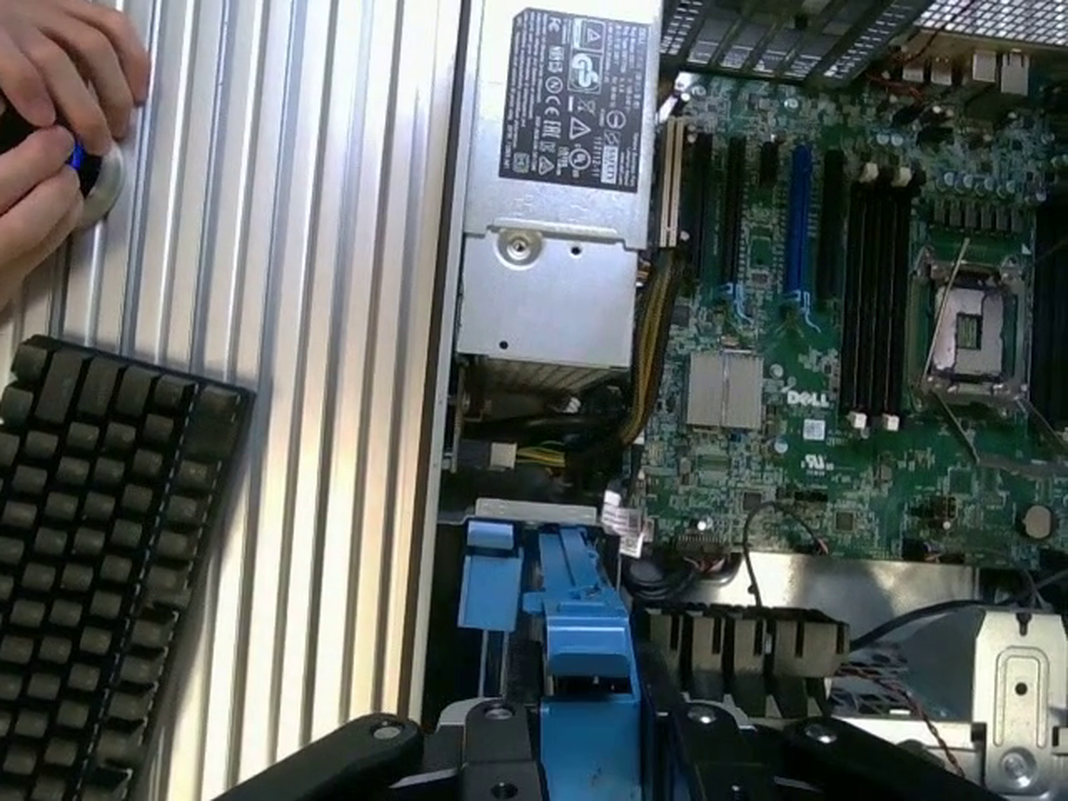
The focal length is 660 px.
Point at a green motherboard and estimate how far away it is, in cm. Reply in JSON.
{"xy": [947, 483], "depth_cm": 39.4}
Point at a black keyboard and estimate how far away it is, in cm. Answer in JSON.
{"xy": [117, 446], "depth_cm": 34.2}
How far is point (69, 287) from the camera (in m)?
0.377
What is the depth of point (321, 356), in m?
0.392
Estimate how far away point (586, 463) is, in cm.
31.1
